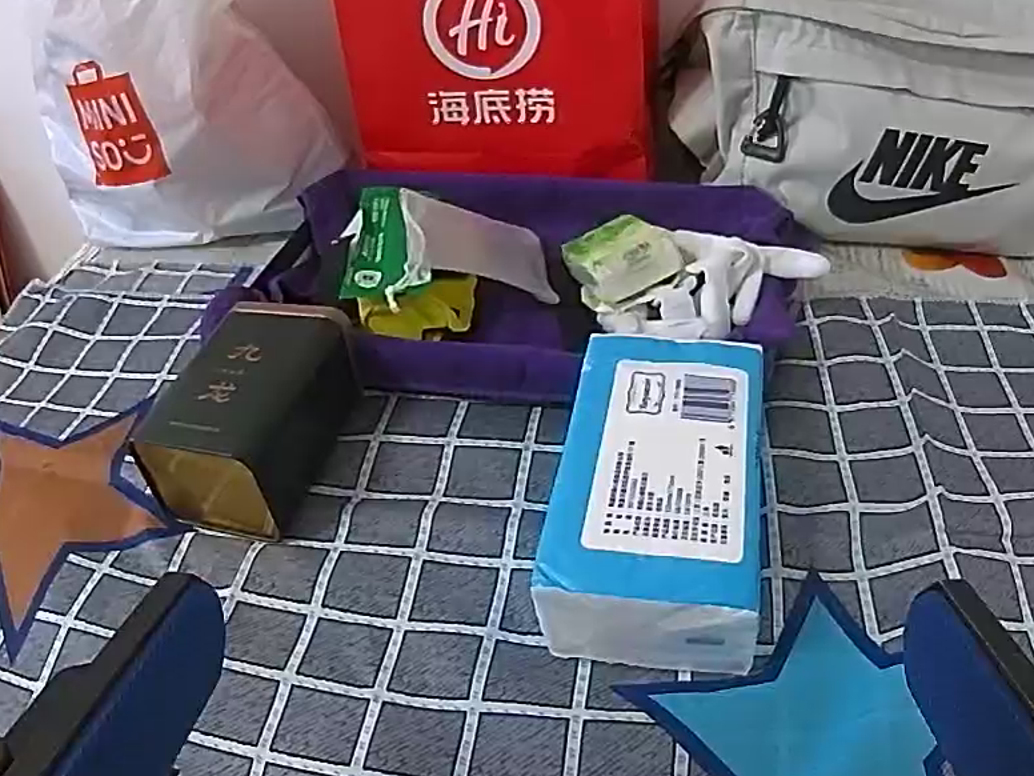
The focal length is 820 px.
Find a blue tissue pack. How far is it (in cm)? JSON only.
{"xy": [649, 563], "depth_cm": 31.3}
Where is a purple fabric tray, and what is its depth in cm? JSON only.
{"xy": [516, 359], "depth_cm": 45.0}
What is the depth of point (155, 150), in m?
0.55
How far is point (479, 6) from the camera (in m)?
0.54
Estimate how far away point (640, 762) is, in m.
0.30
